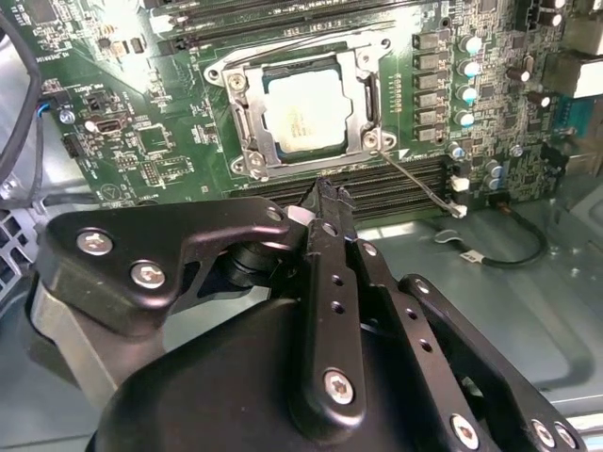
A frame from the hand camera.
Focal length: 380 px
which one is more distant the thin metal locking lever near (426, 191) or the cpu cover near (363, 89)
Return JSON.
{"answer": "thin metal locking lever"}
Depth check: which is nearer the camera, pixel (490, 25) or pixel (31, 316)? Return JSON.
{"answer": "pixel (31, 316)"}
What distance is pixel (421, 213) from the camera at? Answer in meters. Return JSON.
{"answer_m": 0.258}
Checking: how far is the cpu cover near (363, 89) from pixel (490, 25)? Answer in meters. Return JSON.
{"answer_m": 0.074}
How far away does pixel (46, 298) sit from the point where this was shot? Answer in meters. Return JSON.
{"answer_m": 0.068}
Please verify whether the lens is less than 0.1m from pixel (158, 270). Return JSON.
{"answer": true}
